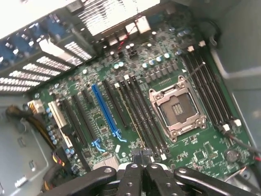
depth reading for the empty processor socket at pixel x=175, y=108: 0.281 m
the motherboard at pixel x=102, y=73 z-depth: 0.287 m
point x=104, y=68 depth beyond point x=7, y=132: 0.064 m
